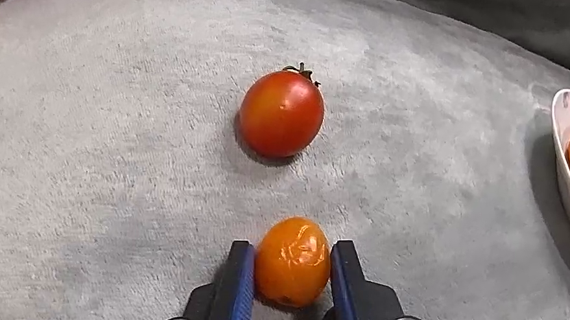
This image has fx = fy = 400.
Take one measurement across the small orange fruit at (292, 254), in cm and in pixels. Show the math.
Actual size ≈ 3.0 cm
Edges: (292, 217), (292, 309)
Size in pixels = 309 - 217 = 92 px
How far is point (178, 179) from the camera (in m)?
0.13
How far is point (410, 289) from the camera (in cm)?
14.1
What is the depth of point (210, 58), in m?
0.17
